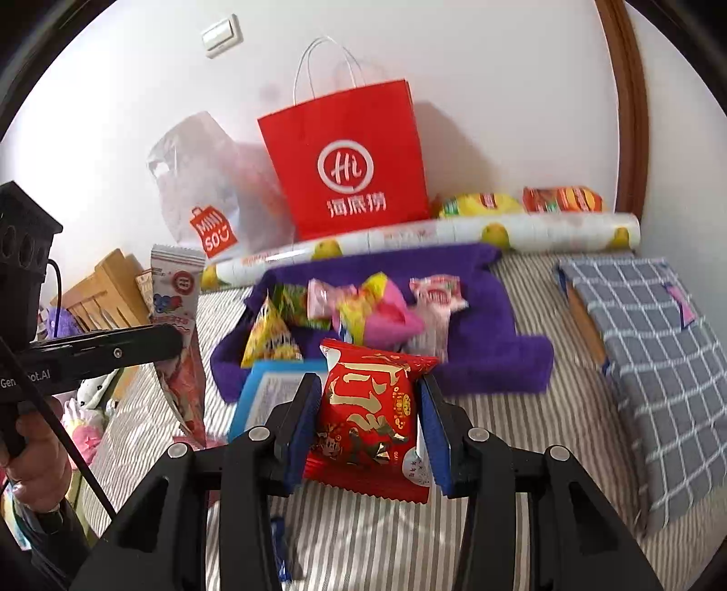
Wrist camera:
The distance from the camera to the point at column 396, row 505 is 7.0 inches.
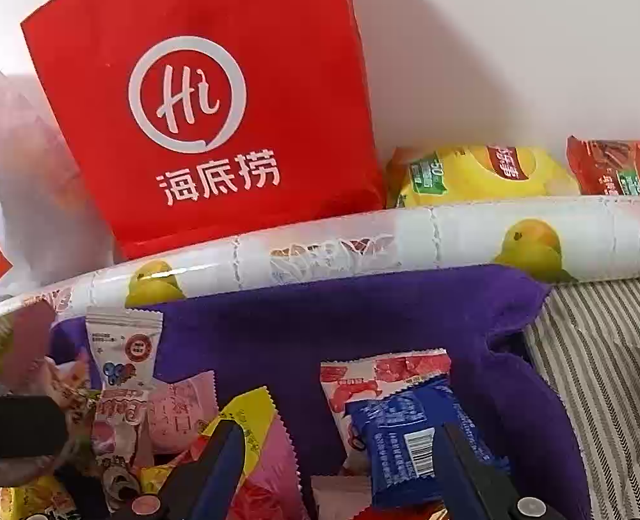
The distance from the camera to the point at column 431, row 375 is 6.9 inches.
